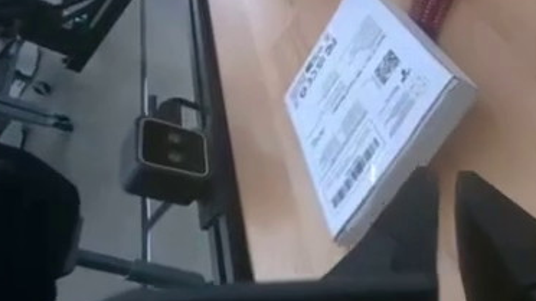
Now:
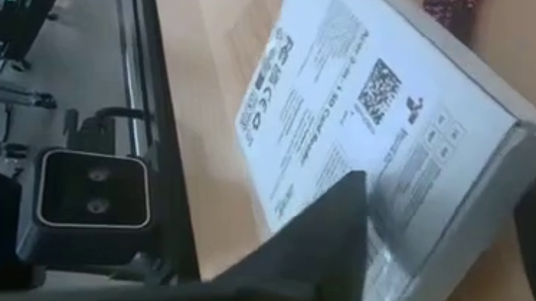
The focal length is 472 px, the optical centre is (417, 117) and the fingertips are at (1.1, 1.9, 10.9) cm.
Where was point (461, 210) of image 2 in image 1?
[422, 123]
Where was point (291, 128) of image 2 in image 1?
[328, 94]
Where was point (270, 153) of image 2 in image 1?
[311, 111]
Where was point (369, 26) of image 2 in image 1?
[386, 31]
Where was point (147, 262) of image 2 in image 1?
[200, 206]
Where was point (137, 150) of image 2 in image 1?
[197, 129]
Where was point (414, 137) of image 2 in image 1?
[402, 89]
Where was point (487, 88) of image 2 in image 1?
[443, 62]
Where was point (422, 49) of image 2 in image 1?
[413, 44]
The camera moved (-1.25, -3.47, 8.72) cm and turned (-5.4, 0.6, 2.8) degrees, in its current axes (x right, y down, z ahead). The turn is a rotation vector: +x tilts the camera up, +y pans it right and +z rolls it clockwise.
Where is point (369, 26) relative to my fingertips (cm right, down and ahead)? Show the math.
Match in image 1: (386, 31)
Lens distortion: small
Without the rotation = (386, 31) rotated by (5.4, -0.6, -2.8) degrees = (375, -14)
Disparity in y = -14 - 26 = -40 px
Pixels from centre = -14 - 117 = -131 px
Depth = (focal length * move down - pixels from centre * move ahead) / disparity = (472 * (-3.47) - (-131) * 8.72) / (-40) = (-1637.84 - (-1142.32)) / (-40) = -495.52 / (-40) = 12.4 cm
Right of the camera = (x - centre x) * depth / focal length = (369 - 417) * 12.4 / 472 = -1.3 cm
Down from the camera = (y - centre y) * depth / focal length = (26 - 117) * 12.4 / 472 = -2.4 cm
From the fingertips = (right, down, depth) - fingertips = (-1.3, -2.4, 12.4) - (1.1, 1.9, 10.9) = (-2.4, -4.3, 1.5) cm
Between the fingers? no
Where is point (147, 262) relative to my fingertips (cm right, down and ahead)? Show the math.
Match in image 1: (200, 206)
Lens distortion: small
Without the rotation = (200, 206) rotated by (5.4, -0.6, -2.8) degrees = (201, 171)
Disparity in y = 171 - 262 = -91 px
Pixels from centre = 171 - 117 = 54 px
Depth = (focal length * move down - pixels from centre * move ahead) / disparity = (472 * (-3.47) - 54 * 8.72) / (-91) = (-1637.84 - 470.88) / (-91) = -2108.72 / (-91) = 23.2 cm
Right of the camera = (x - centre x) * depth / focal length = (147 - 417) * 23.2 / 472 = -13.3 cm
Down from the camera = (y - centre y) * depth / focal length = (262 - 117) * 23.2 / 472 = 7.1 cm
From the fingertips = (right, down, depth) - fingertips = (-13.3, 7.1, 23.2) - (1.1, 1.9, 10.9) = (-14.4, 5.2, 12.3) cm
Between the fingers? no
